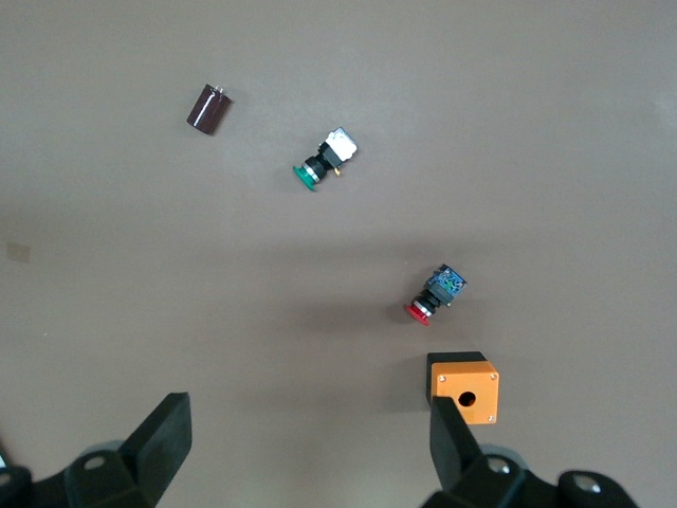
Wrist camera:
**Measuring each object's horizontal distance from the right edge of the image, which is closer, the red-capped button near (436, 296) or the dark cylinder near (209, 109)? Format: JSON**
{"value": "the red-capped button"}

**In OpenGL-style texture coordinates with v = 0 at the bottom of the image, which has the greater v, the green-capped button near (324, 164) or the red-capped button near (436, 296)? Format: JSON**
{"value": "the green-capped button"}

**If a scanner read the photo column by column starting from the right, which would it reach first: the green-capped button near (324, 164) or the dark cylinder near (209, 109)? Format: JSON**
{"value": "the green-capped button"}

